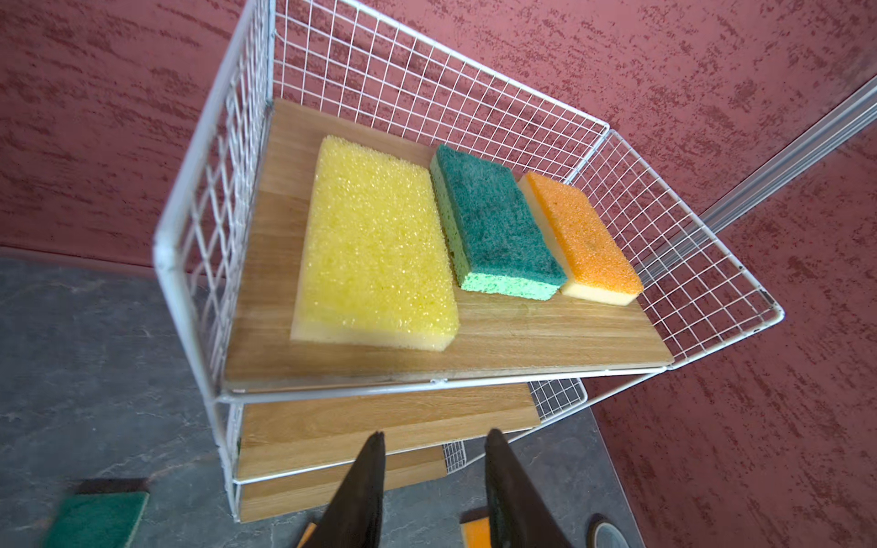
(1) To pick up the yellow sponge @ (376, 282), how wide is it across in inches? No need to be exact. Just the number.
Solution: 3
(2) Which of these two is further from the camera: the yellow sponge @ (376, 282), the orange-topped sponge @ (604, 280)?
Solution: orange-topped sponge
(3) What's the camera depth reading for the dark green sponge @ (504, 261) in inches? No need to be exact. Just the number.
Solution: 7
